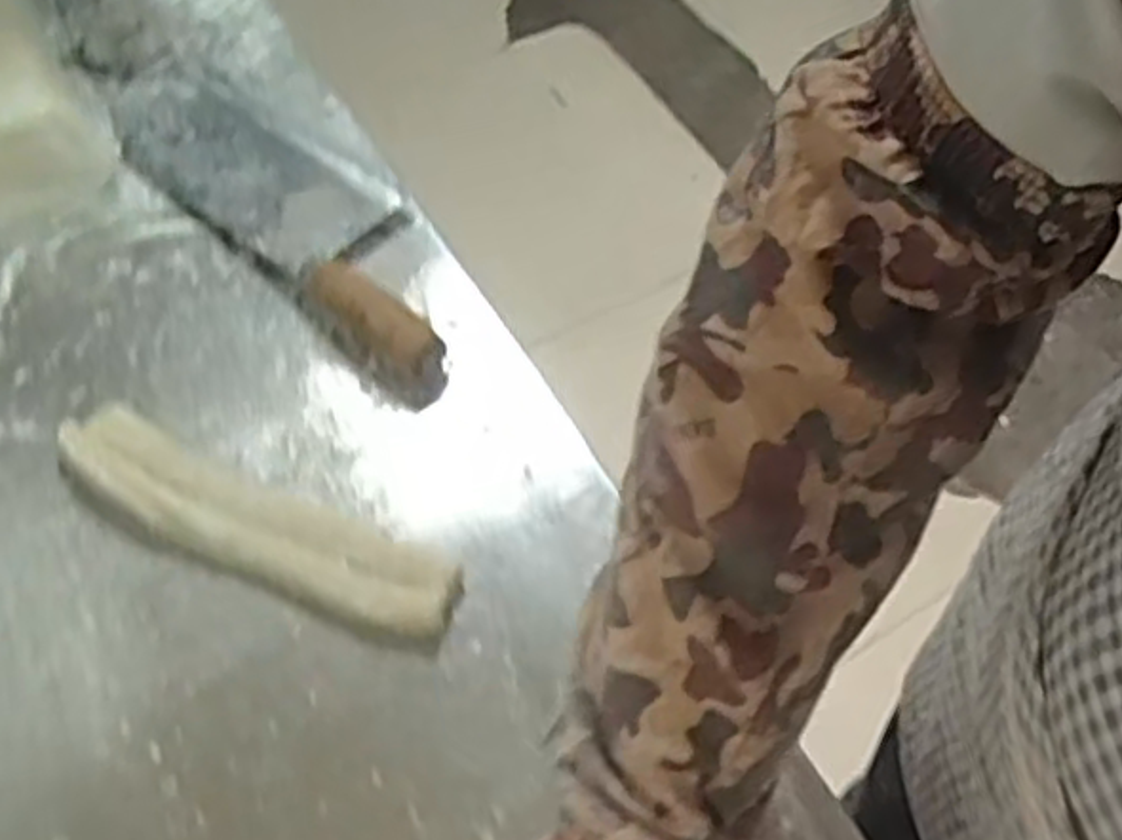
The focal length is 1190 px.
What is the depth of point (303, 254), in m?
0.72
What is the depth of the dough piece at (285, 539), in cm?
59.7
